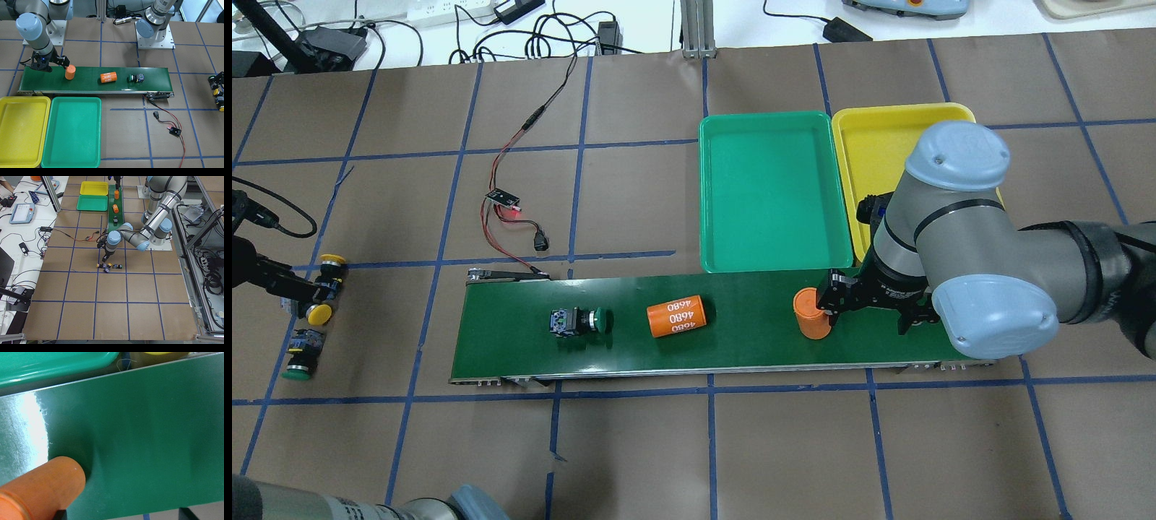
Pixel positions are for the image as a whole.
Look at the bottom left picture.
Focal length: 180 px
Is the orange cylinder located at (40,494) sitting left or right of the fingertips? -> left
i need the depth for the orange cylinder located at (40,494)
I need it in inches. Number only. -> 5.1
